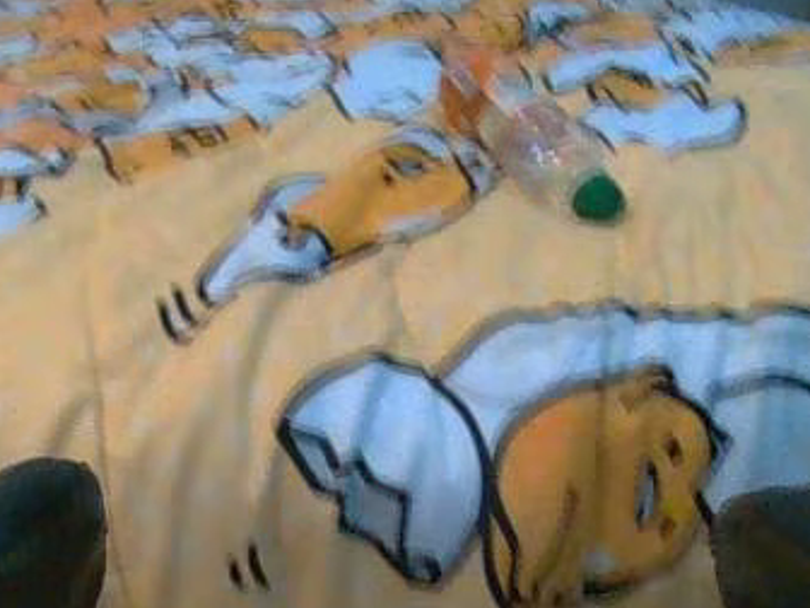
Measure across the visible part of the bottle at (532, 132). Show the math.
Actual size ≈ 5.5 cm
Opposite edges: (502, 170), (555, 104)
Size in pixels = √((555 − 502)² + (170 − 104)²) = 85 px
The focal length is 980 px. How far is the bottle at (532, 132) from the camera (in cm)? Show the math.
Distance from the camera = focal length × actual size ÷ size in pixels = 980 × 5.5 ÷ 85 = 63.4 cm
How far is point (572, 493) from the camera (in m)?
0.461
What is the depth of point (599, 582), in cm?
48.3
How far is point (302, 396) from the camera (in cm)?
45.7
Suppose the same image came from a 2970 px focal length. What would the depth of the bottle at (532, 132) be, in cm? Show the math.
Distance from the camera = focal length × actual size ÷ size in pixels = 2970 × 5.5 ÷ 85 = 192.2 cm
